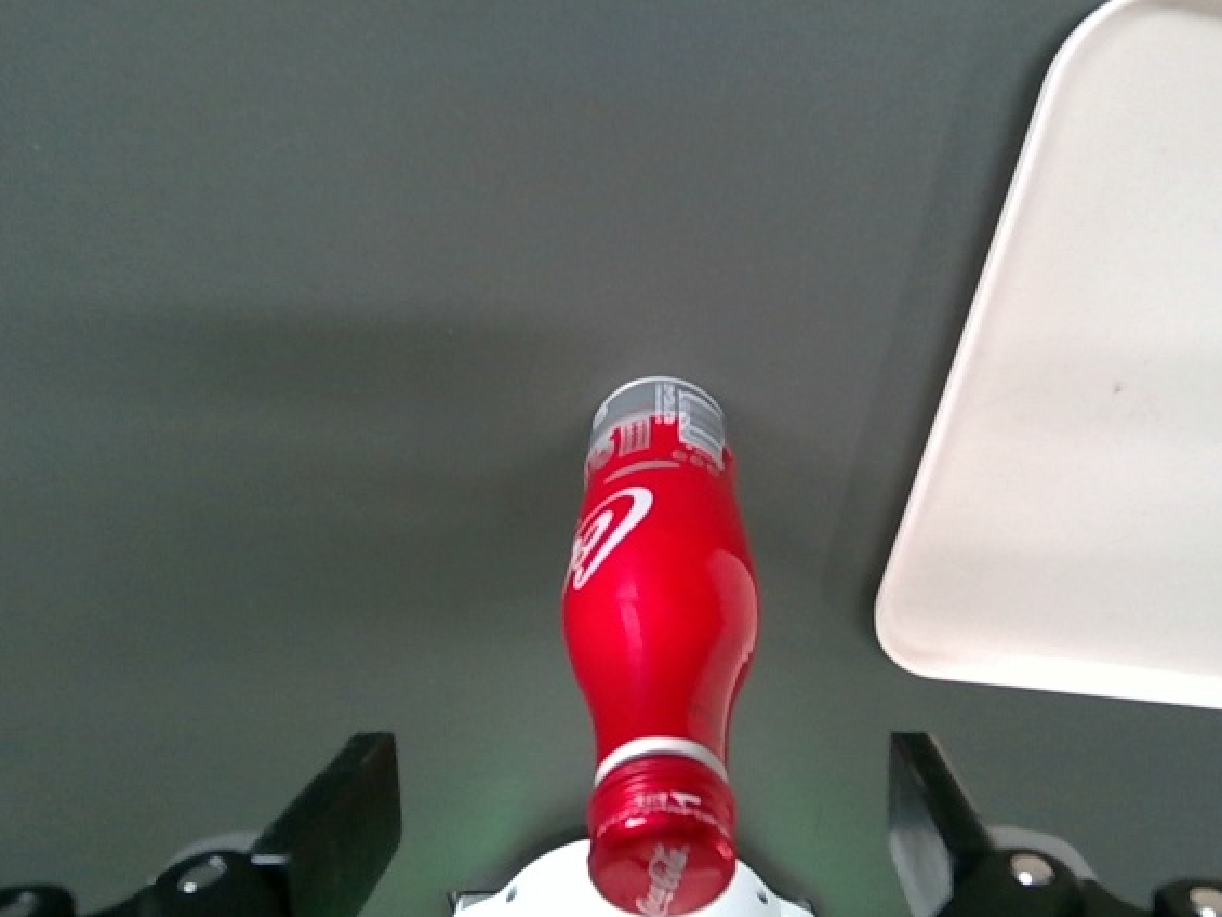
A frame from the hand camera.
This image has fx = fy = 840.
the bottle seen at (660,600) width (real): 4.5 cm.
